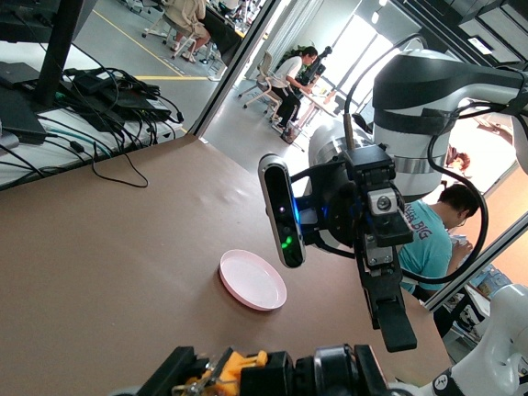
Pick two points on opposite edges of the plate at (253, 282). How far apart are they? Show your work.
Physical size ≈ 18.5 cm
Edge pixels: (221, 257), (283, 303)
Apparent size = √((283 − 221)² + (303 − 257)²) = 77 px
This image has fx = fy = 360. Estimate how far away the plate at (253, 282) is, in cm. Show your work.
Distance = focal length × physical size / apparent size = 360 × 18.5 / 77 = 86.5 cm
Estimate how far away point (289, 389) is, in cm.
12.5
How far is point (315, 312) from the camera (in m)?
0.939
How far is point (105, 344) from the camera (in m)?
0.521
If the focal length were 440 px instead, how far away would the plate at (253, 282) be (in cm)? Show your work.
Distance = focal length × physical size / apparent size = 440 × 18.5 / 77 = 105.7 cm
